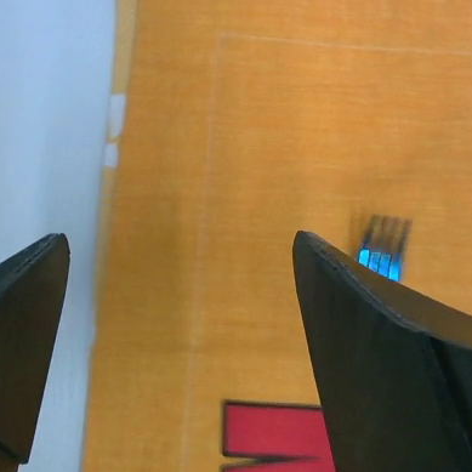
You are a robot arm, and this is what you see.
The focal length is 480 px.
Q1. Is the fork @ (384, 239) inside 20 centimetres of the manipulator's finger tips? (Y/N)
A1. Y

